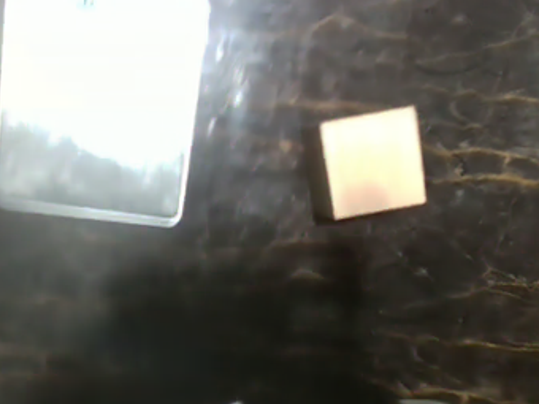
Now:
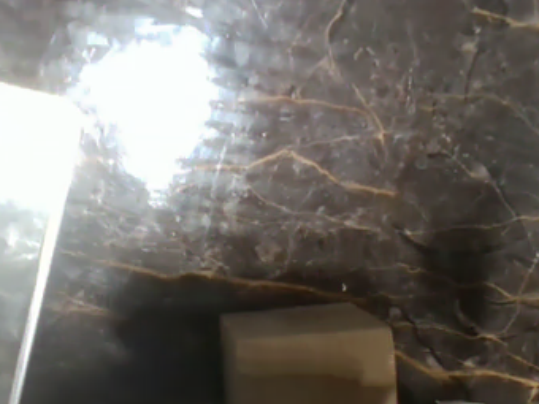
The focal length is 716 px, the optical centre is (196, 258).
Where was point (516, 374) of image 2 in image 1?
[495, 149]
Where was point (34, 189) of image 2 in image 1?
[185, 52]
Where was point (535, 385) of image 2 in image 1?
[508, 156]
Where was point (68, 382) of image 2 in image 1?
[213, 177]
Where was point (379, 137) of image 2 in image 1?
[398, 0]
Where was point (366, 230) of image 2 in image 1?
[394, 62]
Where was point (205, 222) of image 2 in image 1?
[291, 66]
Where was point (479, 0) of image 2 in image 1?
out of view
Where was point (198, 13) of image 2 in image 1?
out of view
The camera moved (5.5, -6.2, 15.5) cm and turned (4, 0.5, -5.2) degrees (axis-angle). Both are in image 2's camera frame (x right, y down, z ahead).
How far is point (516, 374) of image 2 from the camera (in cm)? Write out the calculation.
Same point in image 1: (495, 149)
Lens distortion: small
Without the rotation = (495, 149) rotated by (-4, -0.5, 5.2) degrees = (492, 227)
Parallax in y = 227 − 374 = -147 px
Pixels from centre = 227 − 258 = -31 px
Depth = (focal length × move down − pixels from centre × move ahead) ÷ parallax = (716 × (-6.2) − (-31) × 15.5) ÷ (-147) = (-4439.2 − (-480.5)) ÷ (-147) = -3958.7 ÷ (-147) = 26.9 cm
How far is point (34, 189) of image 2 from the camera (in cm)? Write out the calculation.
Same point in image 1: (185, 52)
Lens distortion: small
Without the rotation = (185, 52) rotated by (-4, -0.5, 5.2) degrees = (195, 105)
Parallax in x = 195 − 34 = 161 px
Pixels from centre = 195 − 196 = -1 px
Depth = (focal length × move right − pixels from centre × move ahead) ÷ parallax = (716 × 5.5 − (-1) × 15.5) ÷ 161 = (3938 − (-15.5)) ÷ 161 = 3953.5 ÷ 161 = 24.6 cm
